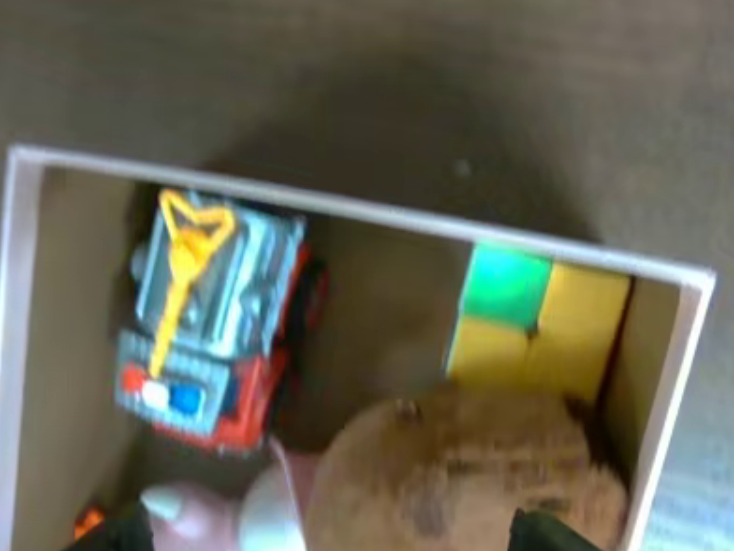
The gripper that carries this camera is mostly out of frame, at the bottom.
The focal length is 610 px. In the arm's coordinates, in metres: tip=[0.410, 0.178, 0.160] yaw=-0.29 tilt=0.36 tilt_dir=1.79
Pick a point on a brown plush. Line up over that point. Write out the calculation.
Brown plush: pixel (450, 458)
Spot straight below the gripper: (411, 354)
Offset right in the picture ≈ 0.017 m
Offset up in the picture ≈ -0.011 m
Picture right, in the arm's axes = (cos(yaw), sin(yaw)) = (cos(-0.29), sin(-0.29)) = (0.958, -0.286)
Picture up, in the arm's axes = (-sin(yaw), cos(yaw)) = (0.286, 0.958)
Move = offset right · picture right + offset up · picture up = 0.017 · (0.958, -0.286) + (-0.011) · (0.286, 0.958) = (0.013, -0.015) m
Target = tip + move = (0.410, 0.178) + (0.013, -0.015) = (0.423, 0.163) m
Distance to move = √(0.013² + (-0.015)²) = 0.01985 m
Lined up already (within 0.02 m)? 0.01985 < 0.02, so yes
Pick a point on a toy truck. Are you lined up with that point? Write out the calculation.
Toy truck: pixel (229, 276)
Spot straight below the gripper: (411, 354)
Offset right in the picture ≈ -0.054 m
Offset up in the picture ≈ 0.035 m
Picture right, in the arm's axes = (cos(yaw), sin(yaw)) = (cos(-0.29), sin(-0.29)) = (0.958, -0.286)
Picture up, in the arm's axes = (-sin(yaw), cos(yaw)) = (0.286, 0.958)
Move = offset right · picture right + offset up · picture up = -0.054 · (0.958, -0.286) + 0.035 · (0.286, 0.958) = (-0.042, 0.049) m
Target = tip + move = (0.410, 0.178) + (-0.042, 0.049) = (0.368, 0.227) m
Distance to move = √((-0.042)² + 0.049²) = 0.065 m
Lined up (within 0.02 m)? 0.065 ≥ 0.02, so no
